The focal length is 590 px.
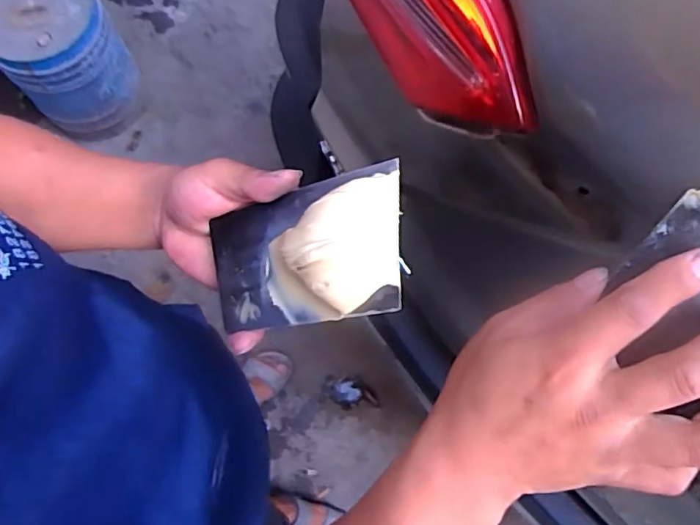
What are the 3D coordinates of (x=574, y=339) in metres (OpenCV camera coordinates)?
(0.099, 0.034, 0.259)

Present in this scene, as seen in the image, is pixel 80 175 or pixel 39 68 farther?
pixel 39 68

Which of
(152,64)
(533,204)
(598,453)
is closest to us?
(598,453)

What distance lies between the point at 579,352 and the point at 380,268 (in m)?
0.098

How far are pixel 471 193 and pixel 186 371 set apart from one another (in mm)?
238

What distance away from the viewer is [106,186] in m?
0.393

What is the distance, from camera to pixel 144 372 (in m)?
0.346

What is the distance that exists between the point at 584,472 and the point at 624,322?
0.073 meters

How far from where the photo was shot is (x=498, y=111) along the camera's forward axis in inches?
13.45

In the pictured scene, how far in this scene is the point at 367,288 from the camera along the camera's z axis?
0.292m

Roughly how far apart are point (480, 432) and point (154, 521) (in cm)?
17.4

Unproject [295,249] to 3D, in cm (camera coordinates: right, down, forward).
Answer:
(-2.8, -0.7, 29.8)

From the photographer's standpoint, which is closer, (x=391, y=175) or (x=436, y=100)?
(x=391, y=175)

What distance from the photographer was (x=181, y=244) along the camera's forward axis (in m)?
0.381

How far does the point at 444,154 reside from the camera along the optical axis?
0.438 metres

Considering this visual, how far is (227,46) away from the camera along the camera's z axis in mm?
1656

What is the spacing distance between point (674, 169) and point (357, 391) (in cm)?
119.9

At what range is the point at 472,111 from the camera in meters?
0.366

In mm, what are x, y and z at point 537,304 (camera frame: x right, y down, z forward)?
(94, 21, 293)

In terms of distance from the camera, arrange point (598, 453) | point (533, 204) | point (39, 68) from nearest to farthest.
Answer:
point (598, 453)
point (533, 204)
point (39, 68)

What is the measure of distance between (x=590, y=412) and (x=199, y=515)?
0.232 meters

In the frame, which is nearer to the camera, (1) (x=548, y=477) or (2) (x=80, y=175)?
(1) (x=548, y=477)

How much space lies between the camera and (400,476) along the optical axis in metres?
0.294
